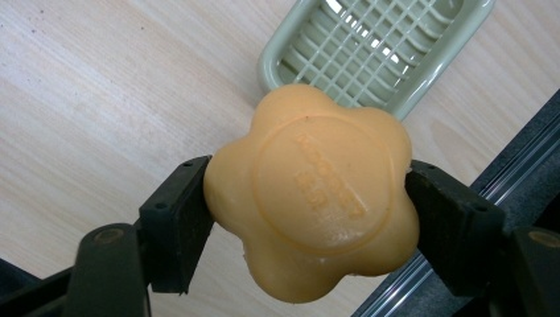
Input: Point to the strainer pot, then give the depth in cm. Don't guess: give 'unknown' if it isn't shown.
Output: unknown
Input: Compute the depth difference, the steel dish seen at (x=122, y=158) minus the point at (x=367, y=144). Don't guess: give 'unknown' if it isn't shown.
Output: unknown
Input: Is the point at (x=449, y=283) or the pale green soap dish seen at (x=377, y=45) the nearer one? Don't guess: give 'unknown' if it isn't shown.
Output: The point at (x=449, y=283).
